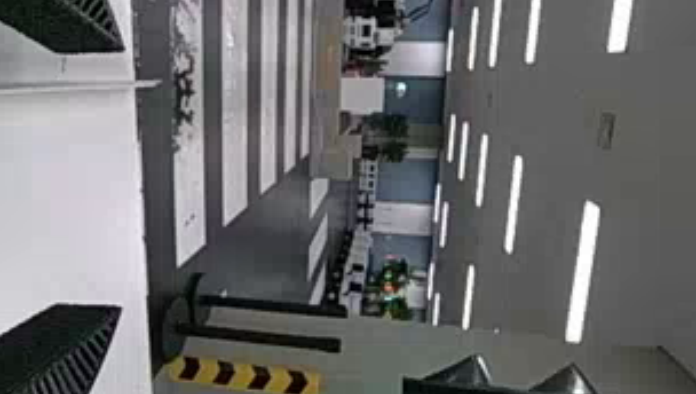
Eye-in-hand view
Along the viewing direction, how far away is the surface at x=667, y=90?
3.17 metres
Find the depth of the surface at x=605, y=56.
4.07 metres
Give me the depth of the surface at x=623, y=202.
3.62 metres
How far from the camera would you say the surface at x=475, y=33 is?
10.07 metres
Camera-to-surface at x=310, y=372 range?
2.54 metres
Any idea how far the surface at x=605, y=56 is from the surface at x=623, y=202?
1.24 metres
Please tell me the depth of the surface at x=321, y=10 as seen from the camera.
6.50 metres
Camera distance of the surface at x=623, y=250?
3.58 metres
